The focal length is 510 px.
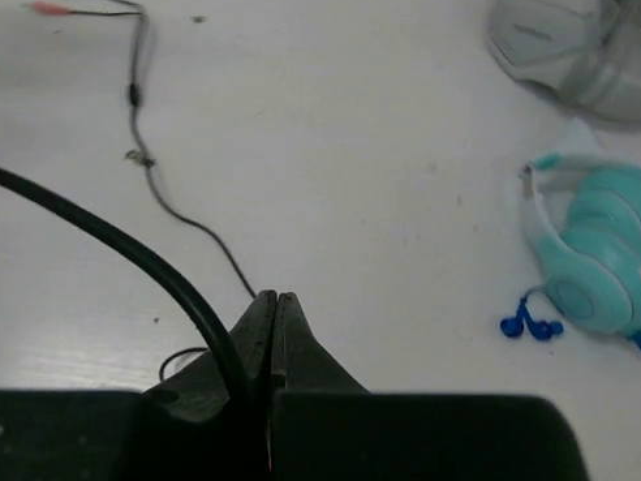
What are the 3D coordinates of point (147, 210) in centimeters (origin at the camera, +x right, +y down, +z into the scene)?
(-14.8, -2.6, 43.2)

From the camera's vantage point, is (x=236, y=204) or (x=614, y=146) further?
(x=614, y=146)

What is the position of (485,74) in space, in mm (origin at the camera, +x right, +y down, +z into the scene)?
(162, -163, 510)

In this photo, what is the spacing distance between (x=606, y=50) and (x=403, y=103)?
0.175 metres

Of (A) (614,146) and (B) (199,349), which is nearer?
(B) (199,349)

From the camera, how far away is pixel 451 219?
17.62 inches

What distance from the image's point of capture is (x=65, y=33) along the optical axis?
1.629 feet

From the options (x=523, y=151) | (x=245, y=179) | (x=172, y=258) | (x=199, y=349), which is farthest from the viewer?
(x=523, y=151)

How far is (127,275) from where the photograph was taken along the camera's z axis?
1.344 ft

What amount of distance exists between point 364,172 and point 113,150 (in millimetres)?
226

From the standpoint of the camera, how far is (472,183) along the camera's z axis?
463 mm

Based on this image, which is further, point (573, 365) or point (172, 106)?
point (172, 106)

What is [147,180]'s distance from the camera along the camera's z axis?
44.2cm

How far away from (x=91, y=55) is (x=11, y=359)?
29.4cm

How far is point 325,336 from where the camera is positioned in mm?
402

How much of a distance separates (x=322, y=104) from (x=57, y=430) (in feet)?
1.555

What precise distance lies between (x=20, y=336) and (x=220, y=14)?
14.13 inches

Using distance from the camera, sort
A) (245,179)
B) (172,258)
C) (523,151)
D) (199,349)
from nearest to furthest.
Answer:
(199,349), (172,258), (245,179), (523,151)

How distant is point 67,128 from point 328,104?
0.243m

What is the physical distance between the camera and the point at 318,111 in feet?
1.577

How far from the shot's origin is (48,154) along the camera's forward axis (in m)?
0.445

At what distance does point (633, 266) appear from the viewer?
0.363 metres

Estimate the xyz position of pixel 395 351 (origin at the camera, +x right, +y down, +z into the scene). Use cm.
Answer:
(5.8, 8.6, 40.2)
